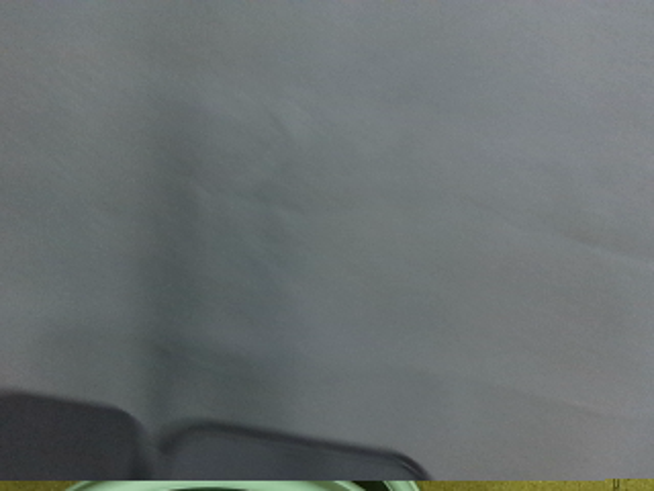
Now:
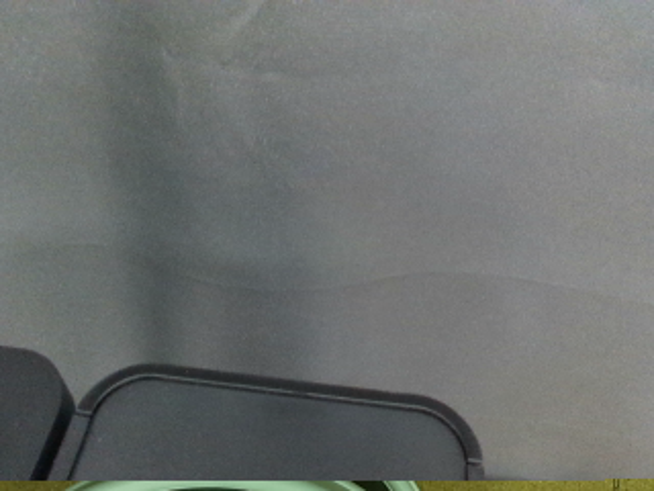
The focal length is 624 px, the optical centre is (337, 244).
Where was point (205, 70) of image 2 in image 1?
[229, 201]
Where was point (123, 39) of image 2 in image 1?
[169, 175]
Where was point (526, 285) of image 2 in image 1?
[464, 382]
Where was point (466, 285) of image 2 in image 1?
[417, 379]
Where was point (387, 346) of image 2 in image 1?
[349, 431]
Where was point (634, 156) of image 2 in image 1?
[544, 283]
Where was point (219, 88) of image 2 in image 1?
[238, 215]
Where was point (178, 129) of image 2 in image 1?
[201, 242]
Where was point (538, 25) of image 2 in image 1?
[473, 186]
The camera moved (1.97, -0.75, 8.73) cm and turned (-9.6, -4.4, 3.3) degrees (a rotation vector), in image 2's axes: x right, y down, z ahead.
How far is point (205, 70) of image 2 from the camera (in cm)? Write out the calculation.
In image 1: (229, 201)
Lens distortion: small
Without the rotation = (229, 201) rotated by (9.6, 4.4, -3.3) degrees = (270, 100)
Parallax in x = 270 - 205 = 65 px
Pixels from centre = 270 - 337 = -67 px
Depth = (focal length × move right - pixels from centre × move ahead) / parallax = (624 × 1.97 - (-67) × 8.73) / 65 = (1229.28 - (-584.91)) / 65 = 1814.19 / 65 = 27.9 cm
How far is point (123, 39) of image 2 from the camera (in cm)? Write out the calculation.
In image 1: (169, 175)
Lens distortion: small
Without the rotation = (169, 175) rotated by (9.6, 4.4, -3.3) degrees = (208, 77)
Parallax in x = 208 - 123 = 85 px
Pixels from centre = 208 - 337 = -129 px
Depth = (focal length × move right - pixels from centre × move ahead) / parallax = (624 × 1.97 - (-129) × 8.73) / 85 = (1229.28 - (-1126.17)) / 85 = 2355.45 / 85 = 27.7 cm
